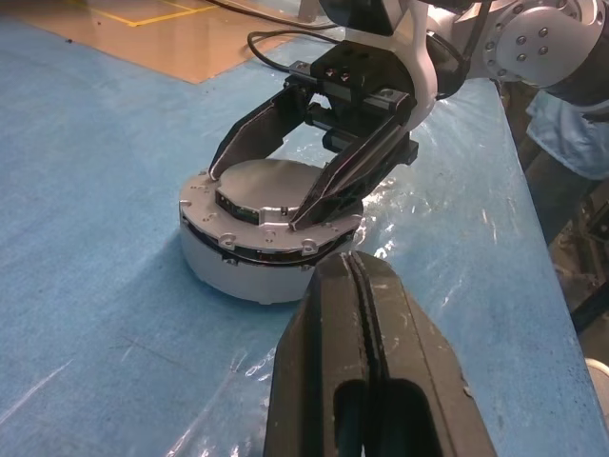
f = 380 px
Question: For this image, determine the depth of the point at (236, 397). Answer in a sentence.
Answer: The point at (236, 397) is at a depth of 15.2 centimetres.

Question: From the camera, how far is the point at (548, 304)? Answer in a sentence.
Answer: The point at (548, 304) has a depth from the camera of 23.8 centimetres.

Question: The point at (309, 298) vs the point at (565, 182): is the first one nearer the camera?
Answer: yes

Question: nearer the camera? the point at (571, 331) or the point at (542, 120)
Answer in a sentence.
Answer: Of the two, the point at (571, 331) and the point at (542, 120), the one nearest the camera is the point at (571, 331).

